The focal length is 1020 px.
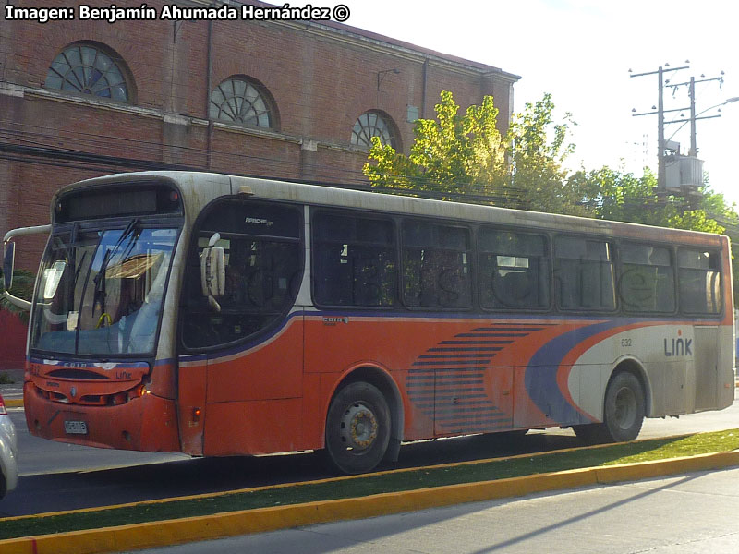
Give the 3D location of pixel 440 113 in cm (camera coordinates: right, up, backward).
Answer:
(232, 537, -3334)

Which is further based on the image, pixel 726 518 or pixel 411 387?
pixel 411 387

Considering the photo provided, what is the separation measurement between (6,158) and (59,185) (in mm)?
3740

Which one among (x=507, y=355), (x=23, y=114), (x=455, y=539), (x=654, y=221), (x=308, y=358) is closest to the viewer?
(x=455, y=539)

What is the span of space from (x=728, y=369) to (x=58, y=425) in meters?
11.7

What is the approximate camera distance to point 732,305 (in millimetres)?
17703

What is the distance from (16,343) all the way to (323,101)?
47.8 ft

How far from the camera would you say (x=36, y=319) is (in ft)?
35.6

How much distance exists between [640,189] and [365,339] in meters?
48.7

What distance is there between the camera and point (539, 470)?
11.2m

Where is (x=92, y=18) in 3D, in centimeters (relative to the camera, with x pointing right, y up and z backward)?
(-877, 821, -3225)

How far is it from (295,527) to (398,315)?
4176mm

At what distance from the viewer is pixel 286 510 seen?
27.1 ft

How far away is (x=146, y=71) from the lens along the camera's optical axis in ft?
110

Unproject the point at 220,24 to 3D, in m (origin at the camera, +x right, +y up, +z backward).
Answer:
(-5.24, 8.88, -35.75)

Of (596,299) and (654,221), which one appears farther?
(654,221)

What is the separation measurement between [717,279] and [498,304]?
19.5 feet

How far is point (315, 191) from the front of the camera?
11.2m

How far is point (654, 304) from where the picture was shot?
16.0 m

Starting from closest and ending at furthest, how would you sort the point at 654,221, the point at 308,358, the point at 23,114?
1. the point at 308,358
2. the point at 23,114
3. the point at 654,221

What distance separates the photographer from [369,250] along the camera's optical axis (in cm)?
1178

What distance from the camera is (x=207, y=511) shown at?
8.33 meters

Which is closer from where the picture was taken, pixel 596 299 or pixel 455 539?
pixel 455 539
